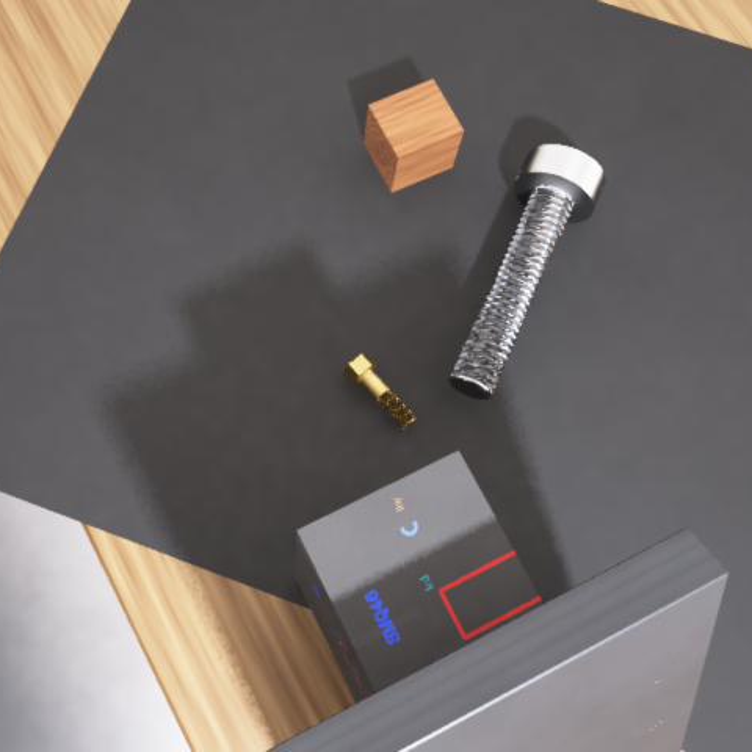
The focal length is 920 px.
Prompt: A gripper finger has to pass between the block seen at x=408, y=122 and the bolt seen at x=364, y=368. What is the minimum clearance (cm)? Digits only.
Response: 8.5

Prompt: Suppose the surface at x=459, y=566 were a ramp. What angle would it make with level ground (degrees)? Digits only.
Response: 0

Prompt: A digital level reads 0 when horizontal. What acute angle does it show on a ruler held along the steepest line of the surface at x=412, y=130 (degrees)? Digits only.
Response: 0

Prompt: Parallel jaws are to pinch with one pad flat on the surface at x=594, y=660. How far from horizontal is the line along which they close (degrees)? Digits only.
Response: 28

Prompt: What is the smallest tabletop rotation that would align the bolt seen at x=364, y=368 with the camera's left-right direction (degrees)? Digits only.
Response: 48

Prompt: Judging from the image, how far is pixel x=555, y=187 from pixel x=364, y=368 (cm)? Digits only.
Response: 11.9

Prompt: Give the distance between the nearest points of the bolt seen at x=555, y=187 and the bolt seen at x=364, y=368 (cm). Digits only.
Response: 2.0

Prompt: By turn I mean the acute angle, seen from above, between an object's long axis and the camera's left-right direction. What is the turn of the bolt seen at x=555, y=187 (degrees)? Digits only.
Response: 66

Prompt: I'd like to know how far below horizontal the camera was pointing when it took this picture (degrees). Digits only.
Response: 72

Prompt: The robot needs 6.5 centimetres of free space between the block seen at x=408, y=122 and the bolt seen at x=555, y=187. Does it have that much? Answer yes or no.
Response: No

